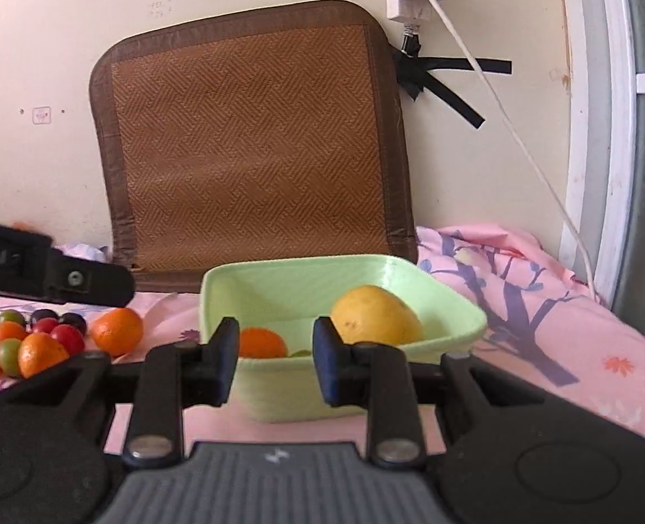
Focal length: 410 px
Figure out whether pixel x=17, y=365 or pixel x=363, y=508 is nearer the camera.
Of pixel x=363, y=508 and pixel x=17, y=365, the one in front from the camera's view is pixel x=363, y=508.
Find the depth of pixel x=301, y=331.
The z-distance from the camera to pixel x=301, y=331 is 34.5 centimetres.
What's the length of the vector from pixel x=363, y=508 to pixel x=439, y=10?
The segment joining pixel x=363, y=508 and pixel x=439, y=10 has a length of 42.9 centimetres.
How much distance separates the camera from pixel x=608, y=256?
The estimated depth of pixel x=608, y=256 from the camera is 45.0 centimetres.
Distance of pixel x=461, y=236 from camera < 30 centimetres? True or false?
False
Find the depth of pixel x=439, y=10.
The z-distance from the camera to pixel x=439, y=10 is 35.2 centimetres.
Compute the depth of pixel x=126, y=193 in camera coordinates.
The camera depth at pixel x=126, y=193 is 49.9 centimetres.
